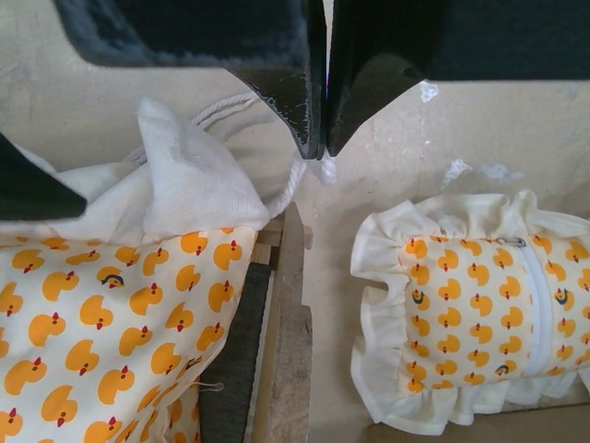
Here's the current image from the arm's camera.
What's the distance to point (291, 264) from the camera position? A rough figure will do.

Estimated at 162 mm.

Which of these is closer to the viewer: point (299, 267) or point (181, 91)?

The nearer one is point (299, 267).

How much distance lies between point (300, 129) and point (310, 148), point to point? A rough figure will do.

18 mm or so.

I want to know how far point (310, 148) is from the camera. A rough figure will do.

Approximately 128 mm.

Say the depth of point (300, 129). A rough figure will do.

About 110 mm.

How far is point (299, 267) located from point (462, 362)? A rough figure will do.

Approximately 205 mm.

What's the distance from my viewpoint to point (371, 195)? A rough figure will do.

335 mm or so.

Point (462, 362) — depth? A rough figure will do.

Roughly 297 mm from the viewpoint.

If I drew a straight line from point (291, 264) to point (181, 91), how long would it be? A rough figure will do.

Approximately 219 mm.

